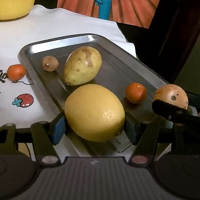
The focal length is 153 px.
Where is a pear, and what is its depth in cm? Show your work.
Position in the image: (82, 65)
Edge pixels: (73, 85), (91, 46)
Size in pixels = sqrt((91 - 73)^2 + (85 - 46)^2) = 43 px
Physical size ≈ 6.4 cm
Distance from the camera = focal length * physical size / size in pixels = 153 * 6.4 / 43 = 22.8 cm
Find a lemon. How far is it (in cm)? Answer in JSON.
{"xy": [94, 112], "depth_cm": 12.8}
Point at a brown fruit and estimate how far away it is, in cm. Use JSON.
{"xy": [50, 63], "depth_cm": 23.8}
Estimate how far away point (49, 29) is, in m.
0.395
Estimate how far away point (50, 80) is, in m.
0.236
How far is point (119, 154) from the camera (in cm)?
15.9
